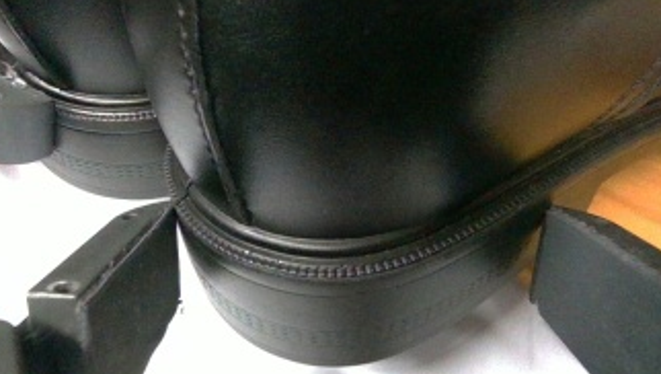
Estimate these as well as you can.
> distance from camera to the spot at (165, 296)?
Approx. 8.6 cm
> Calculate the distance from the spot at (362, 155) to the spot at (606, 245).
Approx. 4.7 cm
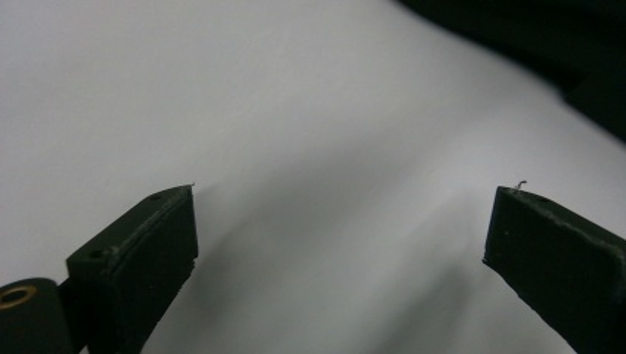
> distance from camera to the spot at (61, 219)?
Approx. 11.2 cm
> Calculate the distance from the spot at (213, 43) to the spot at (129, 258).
Approx. 12.3 cm
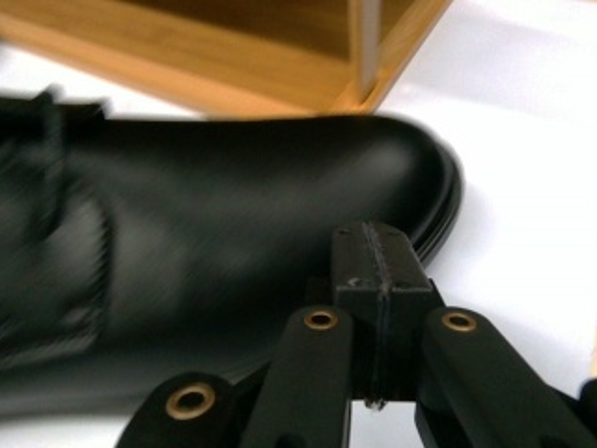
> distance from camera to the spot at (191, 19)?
Approx. 29.7 cm
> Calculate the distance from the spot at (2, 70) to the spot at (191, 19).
Approx. 13.7 cm
